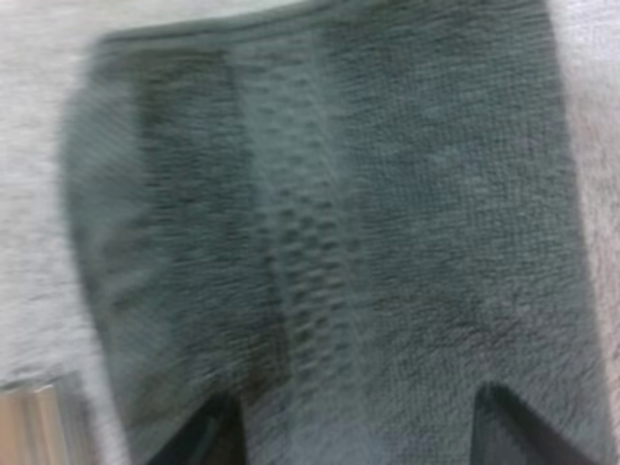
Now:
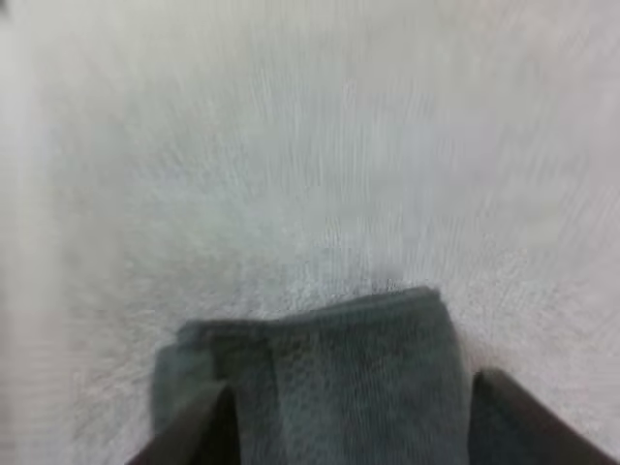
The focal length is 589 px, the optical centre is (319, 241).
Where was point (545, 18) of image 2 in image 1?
out of view
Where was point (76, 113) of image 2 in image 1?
out of view
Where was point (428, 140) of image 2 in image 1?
out of view
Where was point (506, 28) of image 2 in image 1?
out of view
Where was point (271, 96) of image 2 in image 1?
out of view
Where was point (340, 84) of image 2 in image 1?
out of view
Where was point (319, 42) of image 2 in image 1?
out of view
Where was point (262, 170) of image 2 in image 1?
out of view
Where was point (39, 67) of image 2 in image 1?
out of view
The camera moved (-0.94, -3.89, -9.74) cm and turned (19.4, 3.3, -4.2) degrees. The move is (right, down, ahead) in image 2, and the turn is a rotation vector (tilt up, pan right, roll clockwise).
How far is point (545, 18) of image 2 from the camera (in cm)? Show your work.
Match in image 1: out of view, so can't triangulate
Depth ~ 31.3 cm
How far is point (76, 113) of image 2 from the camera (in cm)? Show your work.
Match in image 1: out of view, so can't triangulate
Depth ~ 30.6 cm
